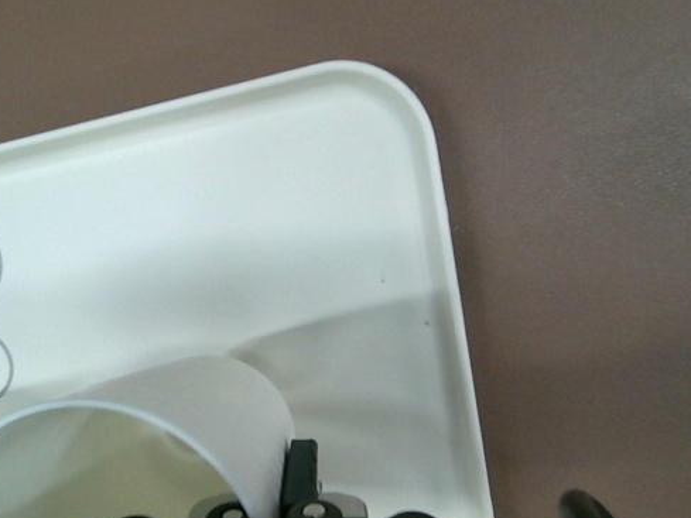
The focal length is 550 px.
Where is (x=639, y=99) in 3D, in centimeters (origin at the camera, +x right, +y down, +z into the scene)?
(9.5, -5.2, 18.1)

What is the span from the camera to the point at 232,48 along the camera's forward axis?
204mm

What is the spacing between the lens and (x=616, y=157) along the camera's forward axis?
0.602 feet

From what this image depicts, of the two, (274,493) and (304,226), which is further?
(304,226)

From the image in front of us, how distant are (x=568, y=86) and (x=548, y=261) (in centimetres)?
5.8

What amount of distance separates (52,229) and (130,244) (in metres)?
0.037

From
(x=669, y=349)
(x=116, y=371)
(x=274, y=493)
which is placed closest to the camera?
(x=274, y=493)

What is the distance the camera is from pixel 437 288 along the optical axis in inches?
7.56

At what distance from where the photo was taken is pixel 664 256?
18.3 centimetres

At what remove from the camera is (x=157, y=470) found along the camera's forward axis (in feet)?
0.623

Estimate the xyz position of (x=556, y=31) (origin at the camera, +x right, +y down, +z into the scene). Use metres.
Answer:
(0.069, -0.075, 0.184)

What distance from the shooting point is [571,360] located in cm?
19.0

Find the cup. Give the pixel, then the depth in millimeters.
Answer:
(108, 473), 175 millimeters

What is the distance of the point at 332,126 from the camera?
19.5 cm

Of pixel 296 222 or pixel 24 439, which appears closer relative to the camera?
pixel 24 439

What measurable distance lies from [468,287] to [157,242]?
0.119 m

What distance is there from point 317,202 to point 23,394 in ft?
0.508

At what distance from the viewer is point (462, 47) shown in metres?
0.190

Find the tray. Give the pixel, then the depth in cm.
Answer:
(290, 212), 20.1 cm
